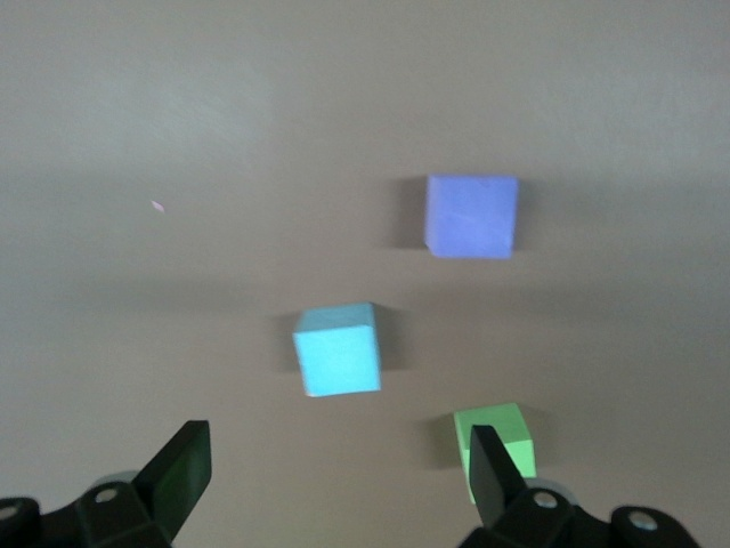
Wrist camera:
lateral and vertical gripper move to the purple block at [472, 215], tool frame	Right by 8.8 cm, up by 9.5 cm
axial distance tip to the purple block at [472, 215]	17.6 cm
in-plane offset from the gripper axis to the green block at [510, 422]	Right by 14.3 cm, down by 9.4 cm
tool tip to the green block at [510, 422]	29.5 cm
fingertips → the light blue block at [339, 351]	20.0 cm
